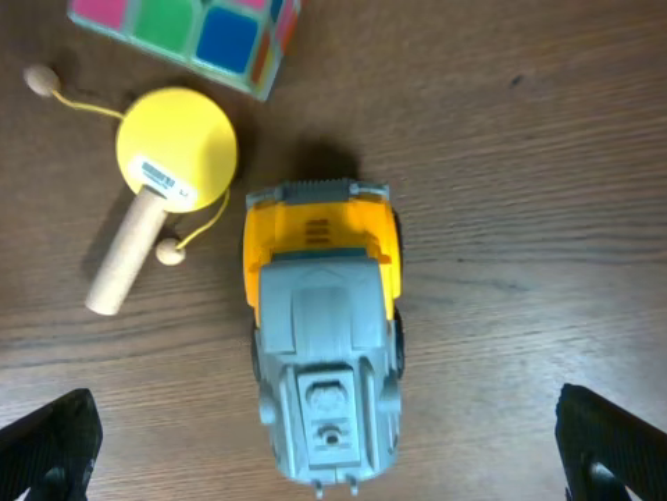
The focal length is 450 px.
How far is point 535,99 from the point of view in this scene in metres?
0.192

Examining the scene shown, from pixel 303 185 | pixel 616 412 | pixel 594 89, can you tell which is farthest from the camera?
pixel 594 89

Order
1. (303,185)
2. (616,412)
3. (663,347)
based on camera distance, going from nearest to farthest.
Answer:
(616,412) < (303,185) < (663,347)

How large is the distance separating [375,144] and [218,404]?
0.480 ft

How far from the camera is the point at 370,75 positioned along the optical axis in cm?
18.8

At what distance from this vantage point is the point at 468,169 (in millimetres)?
198

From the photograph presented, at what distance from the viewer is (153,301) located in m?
0.210

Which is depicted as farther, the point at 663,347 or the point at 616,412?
the point at 663,347

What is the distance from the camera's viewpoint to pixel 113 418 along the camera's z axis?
8.81 inches

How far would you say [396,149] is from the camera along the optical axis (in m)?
0.195

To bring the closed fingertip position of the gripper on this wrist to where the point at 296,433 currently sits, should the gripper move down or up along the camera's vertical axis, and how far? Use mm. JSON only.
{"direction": "down", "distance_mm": 26}

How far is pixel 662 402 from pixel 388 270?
0.175 meters

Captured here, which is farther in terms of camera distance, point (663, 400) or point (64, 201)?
point (663, 400)

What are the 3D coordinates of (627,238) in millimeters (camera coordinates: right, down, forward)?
(131, -5, 206)

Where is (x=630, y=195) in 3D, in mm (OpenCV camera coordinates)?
(130, -24, 201)

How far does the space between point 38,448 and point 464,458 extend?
208 mm

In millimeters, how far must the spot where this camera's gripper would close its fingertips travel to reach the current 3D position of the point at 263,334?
51

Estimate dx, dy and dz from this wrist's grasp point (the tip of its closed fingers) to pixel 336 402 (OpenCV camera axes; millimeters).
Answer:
(5, 14, 48)

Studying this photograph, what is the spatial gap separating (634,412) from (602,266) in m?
0.079

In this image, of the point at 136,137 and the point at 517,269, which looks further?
the point at 517,269

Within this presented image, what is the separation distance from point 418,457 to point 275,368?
123mm

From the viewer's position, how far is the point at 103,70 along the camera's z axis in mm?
186

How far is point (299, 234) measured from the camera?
15.2 centimetres

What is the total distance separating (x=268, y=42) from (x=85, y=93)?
0.099 meters

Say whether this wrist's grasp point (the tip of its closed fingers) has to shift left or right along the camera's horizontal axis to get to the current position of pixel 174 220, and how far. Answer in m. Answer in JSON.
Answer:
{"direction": "left", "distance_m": 0.068}

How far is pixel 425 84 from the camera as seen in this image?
189 millimetres

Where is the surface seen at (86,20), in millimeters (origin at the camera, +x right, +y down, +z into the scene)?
(-73, -68, 129)
